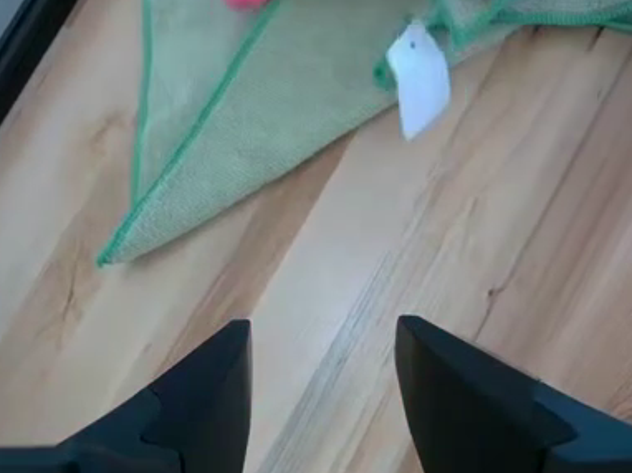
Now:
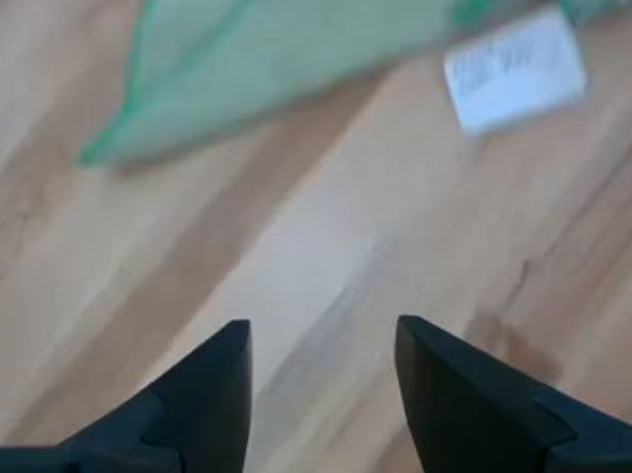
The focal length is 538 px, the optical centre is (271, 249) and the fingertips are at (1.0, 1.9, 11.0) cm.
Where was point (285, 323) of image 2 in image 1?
[291, 372]
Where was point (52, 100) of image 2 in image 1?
[72, 215]
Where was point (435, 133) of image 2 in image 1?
[398, 183]
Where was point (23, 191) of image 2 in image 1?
[58, 296]
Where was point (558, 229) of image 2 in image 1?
[514, 256]
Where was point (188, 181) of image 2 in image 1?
[193, 263]
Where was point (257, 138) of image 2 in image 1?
[248, 214]
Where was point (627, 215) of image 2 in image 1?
[574, 232]
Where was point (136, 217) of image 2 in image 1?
[154, 301]
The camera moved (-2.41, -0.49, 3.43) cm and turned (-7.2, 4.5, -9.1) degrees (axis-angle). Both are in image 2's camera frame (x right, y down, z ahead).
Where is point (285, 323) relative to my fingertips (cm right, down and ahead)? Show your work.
Match in image 1: (291, 372)
Lens distortion: small
Without the rotation = (291, 372) rotated by (7.2, -4.5, 9.1) degrees = (235, 301)
Disparity in x = 235 − 285 = -50 px
Pixels from centre = 235 − 271 = -36 px
Depth = (focal length × move right − pixels from centre × move ahead) / disparity = (538 × (-2.41) − (-36) × 3.43) / (-50) = (-1296.58 − (-123.48)) / (-50) = -1173.1 / (-50) = 23.5 cm
Right of the camera = (x − centre x) × depth / focal length = (285 − 271) × 23.5 / 538 = 0.6 cm
Down from the camera = (y − centre y) × depth / focal length = (323 − 249) × 23.5 / 538 = 3.2 cm
From the fingertips = (right, down, depth) − fingertips = (0.6, 3.2, 23.5) − (1.0, 1.9, 11.0) = (-0.4, 1.3, 12.5) cm
If I closed now, would that point be between the fingertips? no
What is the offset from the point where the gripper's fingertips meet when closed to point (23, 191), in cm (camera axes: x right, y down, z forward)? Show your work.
Match in image 1: (58, 296)
Lens distortion: small
Without the rotation = (58, 296) rotated by (7.2, -4.5, 9.1) degrees = (8, 190)
Disparity in x = 8 − 23 = -15 px
Pixels from centre = 8 − 271 = -263 px
Depth = (focal length × move right − pixels from centre × move ahead) / disparity = (538 × (-2.41) − (-263) × 3.43) / (-15) = (-1296.58 − (-902.09)) / (-15) = -394.49 / (-15) = 26.3 cm
Right of the camera = (x − centre x) × depth / focal length = (23 − 271) × 26.3 / 538 = -12.1 cm
Down from the camera = (y − centre y) × depth / focal length = (191 − 249) × 26.3 / 538 = -2.8 cm
From the fingertips = (right, down, depth) − fingertips = (-12.1, -2.8, 26.3) − (1.0, 1.9, 11.0) = (-13.1, -4.7, 15.3) cm
If I closed now, would that point be between the fingertips? no
